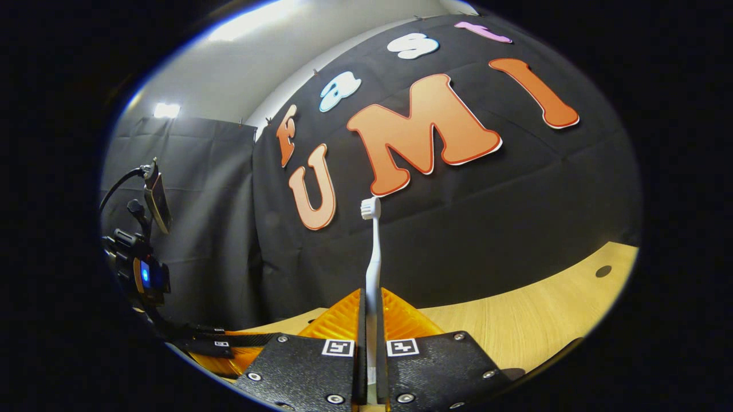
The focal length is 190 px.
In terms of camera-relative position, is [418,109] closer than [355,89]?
Yes

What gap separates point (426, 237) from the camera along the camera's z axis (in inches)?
16.88

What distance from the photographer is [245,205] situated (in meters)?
0.910

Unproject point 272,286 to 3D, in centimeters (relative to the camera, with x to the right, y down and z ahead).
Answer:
(-50.2, 45.2, 79.2)

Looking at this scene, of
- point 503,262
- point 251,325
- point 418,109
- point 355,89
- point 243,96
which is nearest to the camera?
point 503,262

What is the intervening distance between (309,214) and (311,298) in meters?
0.446

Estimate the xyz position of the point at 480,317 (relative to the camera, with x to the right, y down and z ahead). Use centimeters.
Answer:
(22.7, 24.4, 25.8)

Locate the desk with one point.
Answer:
(527, 320)

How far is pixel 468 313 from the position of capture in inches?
11.83

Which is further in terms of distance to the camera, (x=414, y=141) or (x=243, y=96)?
(x=243, y=96)

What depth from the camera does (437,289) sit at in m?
0.410

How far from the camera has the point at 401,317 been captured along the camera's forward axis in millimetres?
93

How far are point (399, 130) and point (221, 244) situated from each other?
3.373 ft

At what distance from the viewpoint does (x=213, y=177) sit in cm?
79.9

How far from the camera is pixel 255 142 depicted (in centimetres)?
109.1

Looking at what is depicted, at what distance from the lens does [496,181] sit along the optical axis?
0.318 m

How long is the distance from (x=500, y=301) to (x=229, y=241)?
3.826 feet

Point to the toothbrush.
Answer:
(373,252)

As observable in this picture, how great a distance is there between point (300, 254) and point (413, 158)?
2.198 feet
